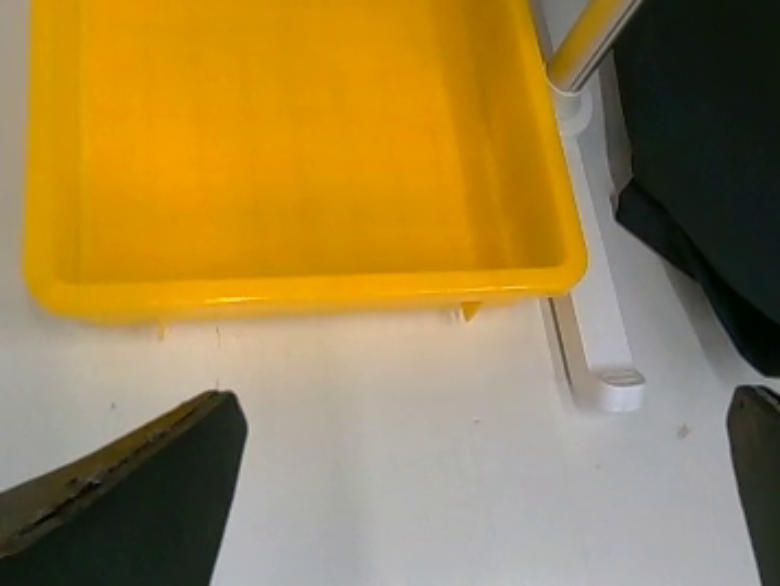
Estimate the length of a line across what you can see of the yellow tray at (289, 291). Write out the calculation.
Actual size ≈ 24.1 cm
Edges: (31, 48), (538, 48)
Apparent size = 538 - 31 = 507 px
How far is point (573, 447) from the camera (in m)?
0.437
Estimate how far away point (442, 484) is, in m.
0.408
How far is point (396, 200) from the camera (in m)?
0.453
